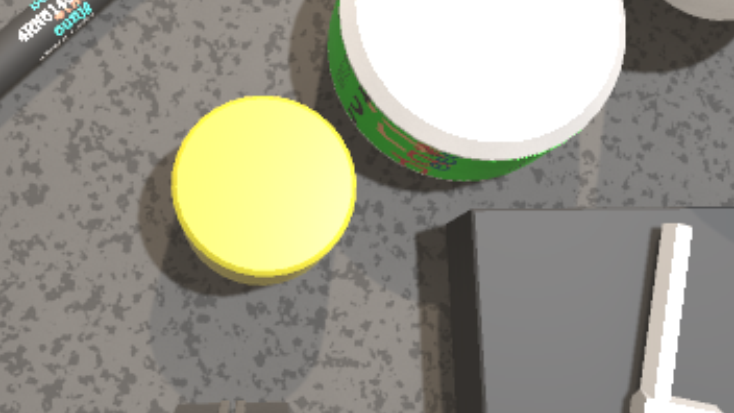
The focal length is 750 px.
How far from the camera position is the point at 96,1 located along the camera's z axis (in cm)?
22.4

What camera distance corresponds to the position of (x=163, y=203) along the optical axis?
225 mm

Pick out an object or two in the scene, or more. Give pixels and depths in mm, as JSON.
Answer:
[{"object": "hex key", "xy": [664, 347], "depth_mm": 208}, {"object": "cylinder", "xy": [263, 188], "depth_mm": 200}, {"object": "box", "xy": [589, 324], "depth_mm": 213}, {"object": "can", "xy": [474, 30], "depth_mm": 215}]

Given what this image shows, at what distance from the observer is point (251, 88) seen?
0.237 metres

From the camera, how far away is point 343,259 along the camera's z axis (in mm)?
232

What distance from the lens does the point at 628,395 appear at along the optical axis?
0.694 ft

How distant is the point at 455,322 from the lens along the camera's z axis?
0.751 ft

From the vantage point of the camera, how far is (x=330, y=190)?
203 millimetres
